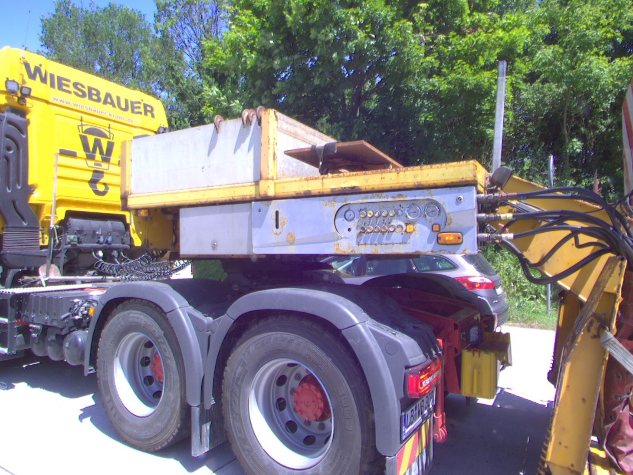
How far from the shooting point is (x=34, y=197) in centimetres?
484

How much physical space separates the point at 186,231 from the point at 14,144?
2719 millimetres

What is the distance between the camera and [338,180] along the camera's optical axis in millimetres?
2192

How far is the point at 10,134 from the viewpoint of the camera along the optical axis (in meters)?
4.59

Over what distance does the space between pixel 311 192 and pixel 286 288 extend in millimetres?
1427

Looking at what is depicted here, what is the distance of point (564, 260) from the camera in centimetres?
200

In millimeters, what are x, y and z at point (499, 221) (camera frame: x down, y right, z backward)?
(-84, 991, -2321)

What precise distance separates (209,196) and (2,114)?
138 inches

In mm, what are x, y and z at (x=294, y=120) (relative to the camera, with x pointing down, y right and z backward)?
(-672, -129, -2549)

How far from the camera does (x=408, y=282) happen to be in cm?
389

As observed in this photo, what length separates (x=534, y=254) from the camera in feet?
7.42

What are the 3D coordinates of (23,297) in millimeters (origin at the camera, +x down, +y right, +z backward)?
(586, -3010, -4337)

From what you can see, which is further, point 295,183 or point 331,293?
point 331,293

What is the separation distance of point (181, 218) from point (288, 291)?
103 cm

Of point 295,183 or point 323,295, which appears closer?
point 295,183

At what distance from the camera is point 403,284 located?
389 centimetres

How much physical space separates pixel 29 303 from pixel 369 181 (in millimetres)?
3919

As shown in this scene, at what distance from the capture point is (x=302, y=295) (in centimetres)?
410

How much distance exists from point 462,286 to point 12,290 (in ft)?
15.0

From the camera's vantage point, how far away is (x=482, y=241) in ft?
6.98

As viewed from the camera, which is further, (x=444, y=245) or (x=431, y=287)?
(x=431, y=287)

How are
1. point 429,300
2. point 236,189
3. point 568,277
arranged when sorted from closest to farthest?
point 568,277
point 236,189
point 429,300

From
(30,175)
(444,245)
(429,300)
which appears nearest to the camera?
(444,245)
